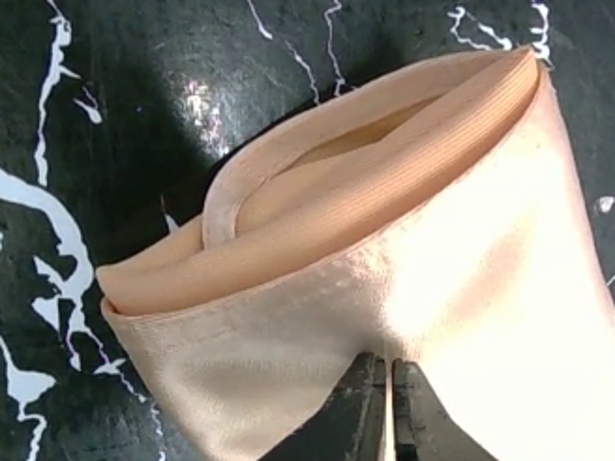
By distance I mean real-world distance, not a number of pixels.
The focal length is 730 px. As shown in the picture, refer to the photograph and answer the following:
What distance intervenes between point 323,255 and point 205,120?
0.040 metres

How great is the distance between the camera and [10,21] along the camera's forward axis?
128mm

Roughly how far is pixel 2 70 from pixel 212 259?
0.155 feet

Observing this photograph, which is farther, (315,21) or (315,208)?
(315,21)

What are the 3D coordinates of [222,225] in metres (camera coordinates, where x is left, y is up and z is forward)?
(0.015, 0.001, 0.132)

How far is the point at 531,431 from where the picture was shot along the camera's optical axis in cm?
15.4

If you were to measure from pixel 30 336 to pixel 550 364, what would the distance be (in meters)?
0.101

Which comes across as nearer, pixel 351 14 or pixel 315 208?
pixel 315 208

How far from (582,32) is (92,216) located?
11.0cm

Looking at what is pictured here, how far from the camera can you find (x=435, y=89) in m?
0.127

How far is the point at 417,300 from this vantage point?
12.5 cm

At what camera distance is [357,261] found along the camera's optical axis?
11.8 centimetres

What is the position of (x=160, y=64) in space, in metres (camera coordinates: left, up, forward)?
(0.026, 0.029, 0.136)

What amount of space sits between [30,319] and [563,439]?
11.4cm

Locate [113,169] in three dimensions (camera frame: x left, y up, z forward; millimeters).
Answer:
(35, 11, 138)

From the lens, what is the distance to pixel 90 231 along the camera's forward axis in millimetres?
140

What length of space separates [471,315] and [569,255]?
0.071 ft

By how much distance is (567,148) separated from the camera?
124 millimetres

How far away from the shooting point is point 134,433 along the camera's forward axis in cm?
15.3

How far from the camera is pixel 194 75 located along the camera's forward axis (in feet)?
0.454

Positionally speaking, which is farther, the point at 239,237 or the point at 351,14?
the point at 351,14
